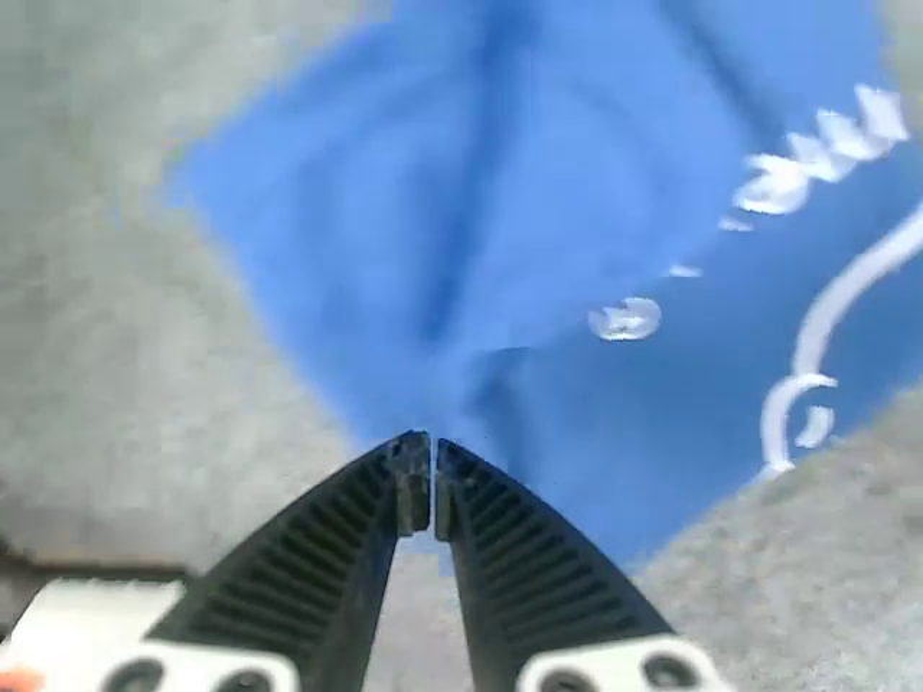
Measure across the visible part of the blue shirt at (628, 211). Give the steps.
Real size ≈ 18.0 cm
Endpoints: (340, 413), (883, 33)
Size in pixels = √((883 - 340)² + (413 - 33)²) = 663 px
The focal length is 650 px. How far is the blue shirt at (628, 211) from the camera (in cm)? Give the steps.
Distance from the camera = focal length × real size / size in pixels = 650 × 18.0 / 663 = 17.6 cm
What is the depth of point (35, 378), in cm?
20.9
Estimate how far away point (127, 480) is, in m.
0.228
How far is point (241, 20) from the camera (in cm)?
16.0
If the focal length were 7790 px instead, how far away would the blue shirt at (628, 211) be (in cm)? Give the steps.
Distance from the camera = focal length × real size / size in pixels = 7790 × 18.0 / 663 = 211.5 cm
